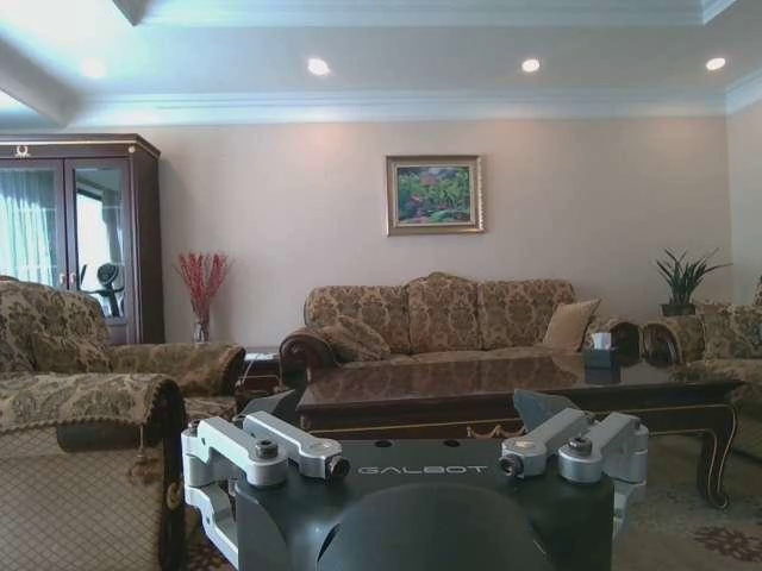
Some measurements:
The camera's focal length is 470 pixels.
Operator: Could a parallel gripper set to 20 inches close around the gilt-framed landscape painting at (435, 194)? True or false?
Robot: false
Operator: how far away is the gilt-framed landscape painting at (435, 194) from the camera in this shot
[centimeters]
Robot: 371.2 centimeters.
